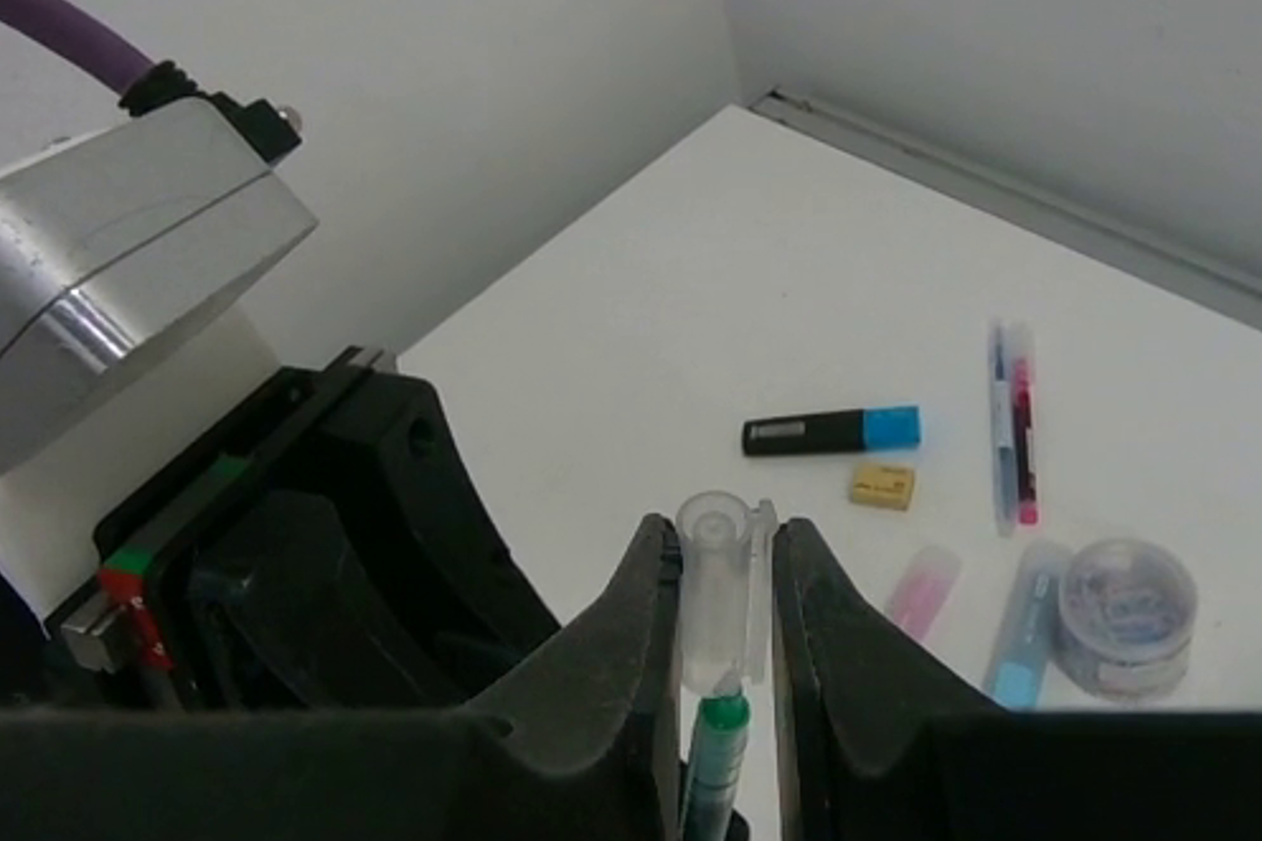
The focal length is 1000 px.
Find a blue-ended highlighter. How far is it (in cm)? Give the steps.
Position in the image: (831, 433)
Opposite edges: (741, 438), (919, 426)
Size in pixels = sqrt((919 - 741)^2 + (438 - 426)^2) = 178 px
Actual size: about 10.4 cm
Depth = focal length * actual size / size in pixels = 1000 * 10.4 / 178 = 58.4 cm
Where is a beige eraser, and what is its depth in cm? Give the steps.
Position in the image: (879, 486)
Opposite edges: (851, 482), (912, 489)
Size in pixels = sqrt((912 - 851)^2 + (489 - 482)^2) = 61 px
Actual size: about 3.4 cm
Depth = focal length * actual size / size in pixels = 1000 * 3.4 / 61 = 55.7 cm
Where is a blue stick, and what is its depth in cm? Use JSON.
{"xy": [1024, 631], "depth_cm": 48.5}
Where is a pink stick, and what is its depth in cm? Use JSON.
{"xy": [923, 588], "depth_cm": 51.4}
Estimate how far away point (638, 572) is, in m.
0.119
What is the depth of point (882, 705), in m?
0.080
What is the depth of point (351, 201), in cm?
74.1
